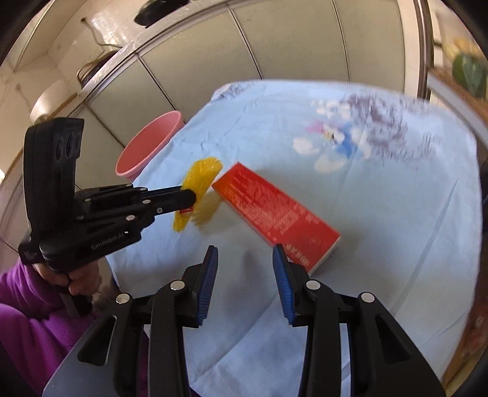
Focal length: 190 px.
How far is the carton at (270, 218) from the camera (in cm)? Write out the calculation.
Physical span ≈ 4.2 cm
Endpoints: (259, 234), (288, 195)
Apparent span = √((288 - 259)² + (234 - 195)²) = 49 px
Distance = focal length · physical span / apparent span = 190 · 4.2 / 49 = 16.3 cm
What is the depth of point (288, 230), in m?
0.14
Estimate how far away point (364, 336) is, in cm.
4.5
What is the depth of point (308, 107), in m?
0.25
